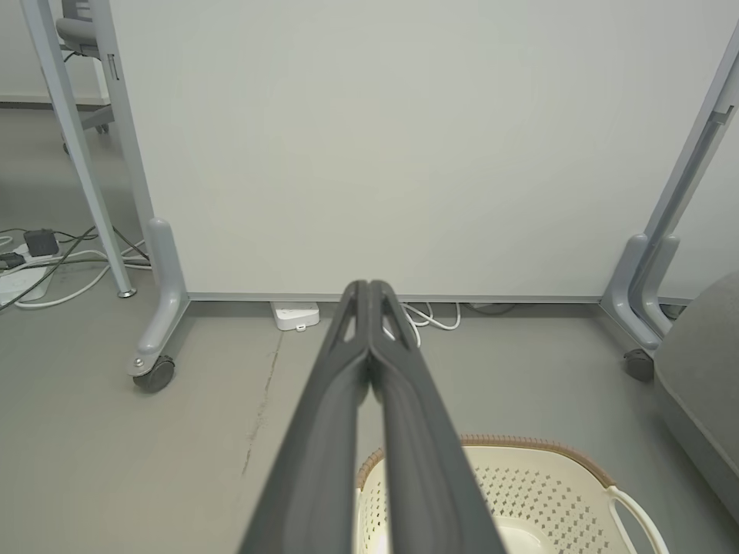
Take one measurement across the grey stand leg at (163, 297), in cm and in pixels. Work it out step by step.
Physical span ≈ 29.0 cm
Opposite edges: (151, 392), (172, 232)
Span in the image = √((172 - 151)² + (392 - 232)²) = 161 px
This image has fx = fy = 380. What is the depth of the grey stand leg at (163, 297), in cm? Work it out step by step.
Distance = focal length · physical span / span in the image = 380 · 29.0 / 161 = 68.4 cm
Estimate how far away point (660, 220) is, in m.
0.763
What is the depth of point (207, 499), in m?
0.513
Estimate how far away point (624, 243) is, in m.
0.783
